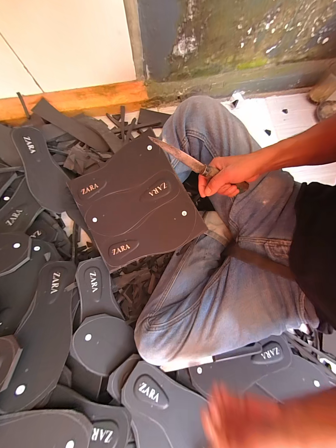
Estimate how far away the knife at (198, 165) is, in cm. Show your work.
Edges: (149, 139), (248, 188)
Actual span across the view ~ 20.3 cm
Span in the image = sqrt((248 - 149)**2 + (188 - 139)**2) = 110 px
Focal length ~ 170 px
Distance from the camera = focal length * actual span / span in the image = 170 * 20.3 / 110 = 31.4 cm
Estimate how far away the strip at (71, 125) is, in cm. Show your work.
Edges: (36, 104), (109, 151)
Actual span across the view ~ 27.3 cm
Span in the image = sqrt((109 - 36)**2 + (151 - 104)**2) = 87 px
Distance from the camera = focal length * actual span / span in the image = 170 * 27.3 / 87 = 53.3 cm
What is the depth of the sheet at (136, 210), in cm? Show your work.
Edges: (114, 153), (170, 252)
Actual span across the view ~ 27.0 cm
Span in the image = sqrt((170 - 114)**2 + (252 - 153)**2) = 114 px
Distance from the camera = focal length * actual span / span in the image = 170 * 27.0 / 114 = 40.3 cm
